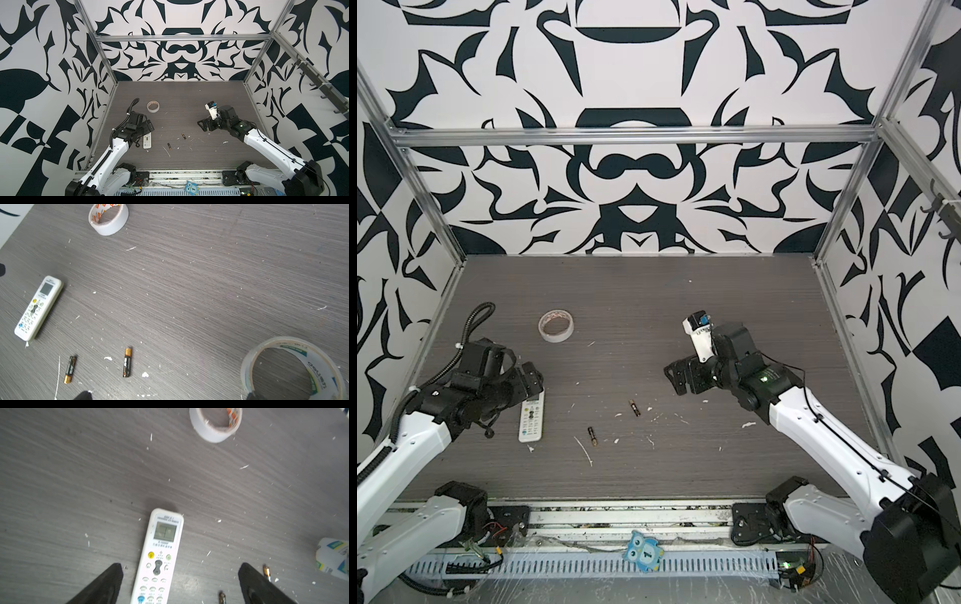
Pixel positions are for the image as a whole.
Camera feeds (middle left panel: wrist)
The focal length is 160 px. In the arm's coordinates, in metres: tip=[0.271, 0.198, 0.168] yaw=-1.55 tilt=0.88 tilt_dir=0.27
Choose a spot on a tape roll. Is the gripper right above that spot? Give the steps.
Tape roll: pixel (319, 380)
Spot straight below the gripper: (200, 385)
Error right in the picture: about 0.138 m
Error up in the picture: about 0.006 m
Picture right, in the arm's axes = (cos(yaw), sin(yaw)) = (cos(-1.55), sin(-1.55)) = (0.021, -1.000)
Picture up, in the arm's axes = (-sin(yaw), cos(yaw)) = (1.000, 0.021)
Move = error right * picture right + error up * picture up = 0.138 * (0.021, -1.000) + 0.006 * (1.000, 0.021) = (0.009, -0.138) m
Goal = tip + move = (0.271, 0.198) + (0.009, -0.138) = (0.280, 0.060) m
Length of the move = sqrt(0.009^2 + (-0.138)^2) = 0.138 m
Lined up (within 0.02 m)? 0.138 >= 0.02, so no
